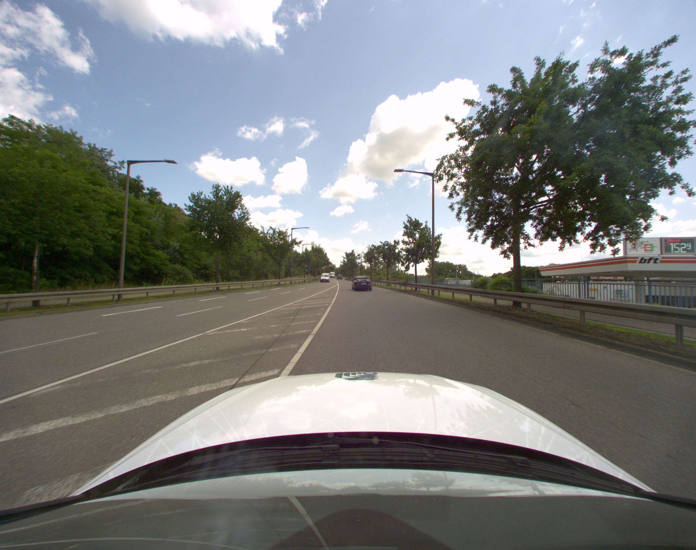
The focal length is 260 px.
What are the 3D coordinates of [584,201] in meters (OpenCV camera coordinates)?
(7.97, -2.44, 8.94)

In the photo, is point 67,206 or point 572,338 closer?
point 572,338

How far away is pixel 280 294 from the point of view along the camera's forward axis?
2181 centimetres

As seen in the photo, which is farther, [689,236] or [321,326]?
[689,236]

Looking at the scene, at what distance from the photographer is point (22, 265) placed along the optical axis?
16329mm

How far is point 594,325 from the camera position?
6764 mm

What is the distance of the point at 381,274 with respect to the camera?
5651cm

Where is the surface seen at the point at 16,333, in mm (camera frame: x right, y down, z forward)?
(-9761, 1725, 7555)

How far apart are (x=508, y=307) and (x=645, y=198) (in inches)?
215

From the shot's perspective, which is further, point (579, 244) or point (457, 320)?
point (579, 244)

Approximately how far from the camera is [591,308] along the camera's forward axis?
637cm

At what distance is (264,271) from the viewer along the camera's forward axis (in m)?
42.5

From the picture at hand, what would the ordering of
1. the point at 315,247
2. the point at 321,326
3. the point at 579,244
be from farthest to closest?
the point at 315,247 → the point at 579,244 → the point at 321,326

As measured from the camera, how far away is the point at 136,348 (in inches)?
224

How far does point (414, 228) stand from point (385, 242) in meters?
12.6

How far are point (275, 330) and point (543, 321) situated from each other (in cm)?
759

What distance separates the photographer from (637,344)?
503 cm

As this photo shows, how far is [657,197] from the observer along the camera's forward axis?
29.8 ft

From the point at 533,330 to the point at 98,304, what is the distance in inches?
759

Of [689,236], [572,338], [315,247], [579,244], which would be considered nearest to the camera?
[572,338]

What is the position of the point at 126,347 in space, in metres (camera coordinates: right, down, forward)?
(-5.13, 1.65, 5.90)

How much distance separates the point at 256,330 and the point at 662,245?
22058mm

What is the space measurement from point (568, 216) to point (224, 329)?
13229 mm
